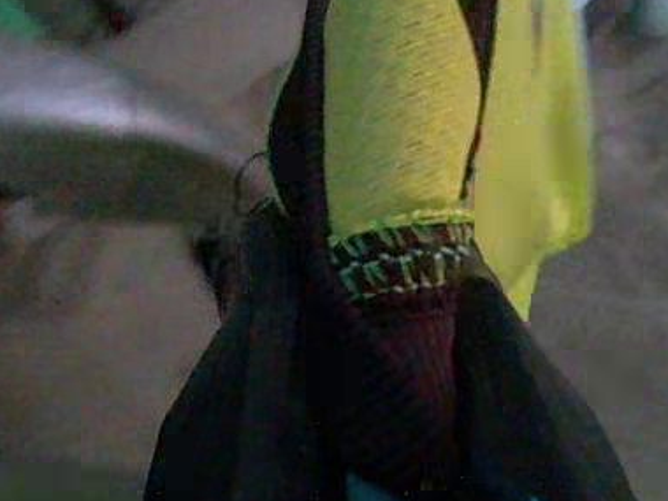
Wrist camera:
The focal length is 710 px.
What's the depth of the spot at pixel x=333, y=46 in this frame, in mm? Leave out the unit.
75
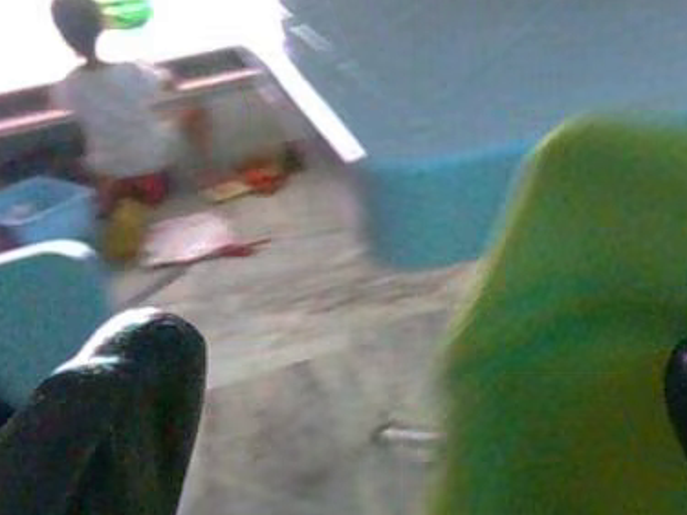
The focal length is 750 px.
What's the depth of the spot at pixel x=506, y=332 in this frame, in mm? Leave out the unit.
102
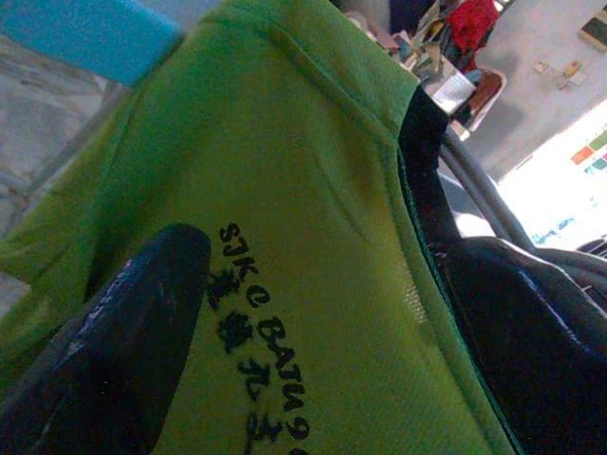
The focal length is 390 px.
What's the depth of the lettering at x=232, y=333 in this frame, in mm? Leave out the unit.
165
